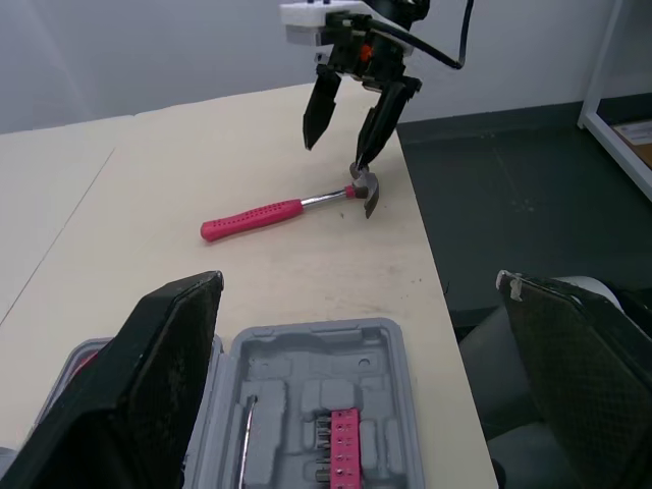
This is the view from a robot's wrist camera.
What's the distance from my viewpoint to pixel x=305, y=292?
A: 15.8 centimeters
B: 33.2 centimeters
B: 33.2 centimeters
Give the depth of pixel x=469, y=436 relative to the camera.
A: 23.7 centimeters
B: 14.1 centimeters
A: 23.7 centimeters
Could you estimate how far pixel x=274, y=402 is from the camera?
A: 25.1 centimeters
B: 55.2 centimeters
A: 25.1 centimeters
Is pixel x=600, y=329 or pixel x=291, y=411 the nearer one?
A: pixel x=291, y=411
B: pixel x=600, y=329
B: pixel x=600, y=329
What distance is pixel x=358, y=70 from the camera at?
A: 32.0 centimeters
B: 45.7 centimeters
A: 32.0 centimeters
